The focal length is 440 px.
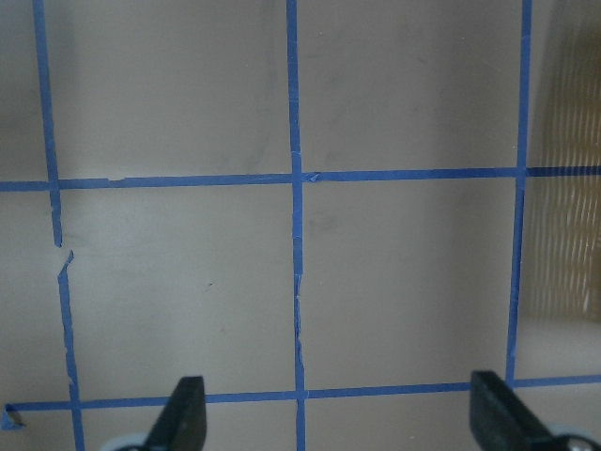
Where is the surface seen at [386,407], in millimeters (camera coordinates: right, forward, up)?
(95, 494, -206)

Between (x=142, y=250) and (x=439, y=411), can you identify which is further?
(x=439, y=411)

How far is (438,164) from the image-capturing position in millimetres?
457

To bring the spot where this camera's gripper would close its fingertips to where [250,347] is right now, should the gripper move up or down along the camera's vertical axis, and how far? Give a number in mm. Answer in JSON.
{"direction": "down", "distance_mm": 75}

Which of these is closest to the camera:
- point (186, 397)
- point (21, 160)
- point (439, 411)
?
point (186, 397)

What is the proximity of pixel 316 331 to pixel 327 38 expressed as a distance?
0.30 metres

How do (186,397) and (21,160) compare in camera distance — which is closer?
(186,397)

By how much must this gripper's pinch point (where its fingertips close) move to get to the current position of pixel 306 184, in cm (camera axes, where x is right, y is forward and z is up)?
(-0.7, 29.2, 10.0)

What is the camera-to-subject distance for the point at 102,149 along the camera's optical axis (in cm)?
43.6

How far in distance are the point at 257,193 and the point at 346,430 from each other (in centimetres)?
28.7

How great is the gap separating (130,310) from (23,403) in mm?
160

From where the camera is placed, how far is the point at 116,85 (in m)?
0.43

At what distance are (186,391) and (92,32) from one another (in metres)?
0.41

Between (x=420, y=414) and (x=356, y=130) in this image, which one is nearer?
(x=356, y=130)

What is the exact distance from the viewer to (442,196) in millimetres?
462

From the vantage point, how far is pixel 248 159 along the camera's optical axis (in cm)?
44.5

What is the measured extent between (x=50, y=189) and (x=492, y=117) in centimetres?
45.7

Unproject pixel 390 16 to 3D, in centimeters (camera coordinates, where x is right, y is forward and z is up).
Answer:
(8.7, 43.1, 20.7)

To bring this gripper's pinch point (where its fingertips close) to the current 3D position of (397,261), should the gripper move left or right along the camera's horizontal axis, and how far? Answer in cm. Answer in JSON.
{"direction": "right", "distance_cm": 9.1}

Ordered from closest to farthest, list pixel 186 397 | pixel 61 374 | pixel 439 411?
pixel 186 397
pixel 61 374
pixel 439 411

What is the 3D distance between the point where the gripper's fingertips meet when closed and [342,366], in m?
0.34

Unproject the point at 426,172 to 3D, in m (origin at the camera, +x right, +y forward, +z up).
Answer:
(0.130, 0.457, 0.056)

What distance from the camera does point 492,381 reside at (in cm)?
13.4

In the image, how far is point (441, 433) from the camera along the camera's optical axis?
0.50 m

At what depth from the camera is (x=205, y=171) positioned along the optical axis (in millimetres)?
445

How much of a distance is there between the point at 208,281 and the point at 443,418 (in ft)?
1.02

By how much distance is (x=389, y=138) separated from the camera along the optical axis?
45.0cm
